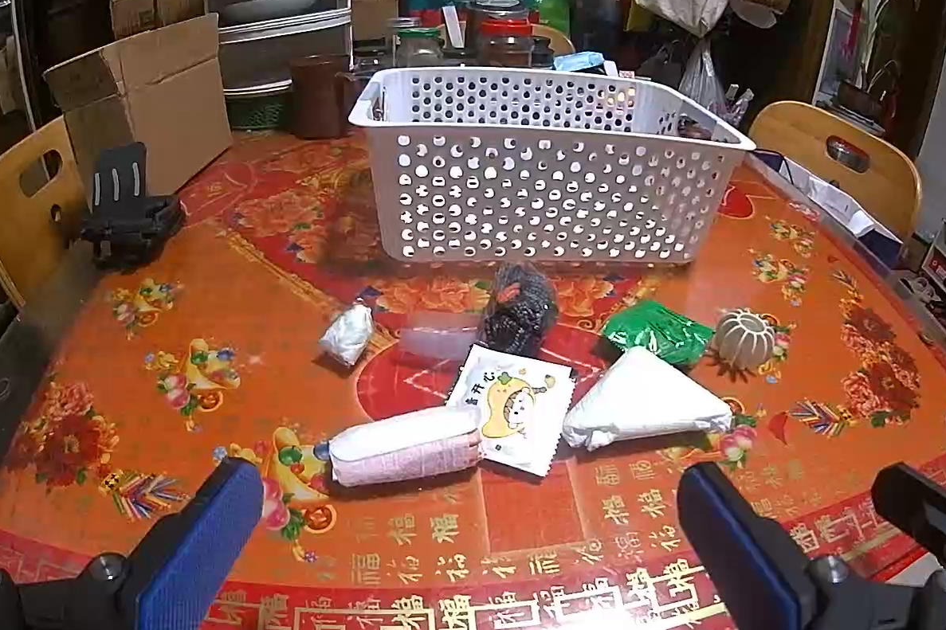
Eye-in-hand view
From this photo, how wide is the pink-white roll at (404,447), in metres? 0.033 metres.
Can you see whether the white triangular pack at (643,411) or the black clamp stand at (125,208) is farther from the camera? The black clamp stand.
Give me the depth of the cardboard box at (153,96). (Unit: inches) 16.4 inches.
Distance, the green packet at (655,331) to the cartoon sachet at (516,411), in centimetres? 12.2 centimetres.
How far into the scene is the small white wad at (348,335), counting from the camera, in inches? 11.5 inches.
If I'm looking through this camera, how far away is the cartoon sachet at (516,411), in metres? 0.261 metres.
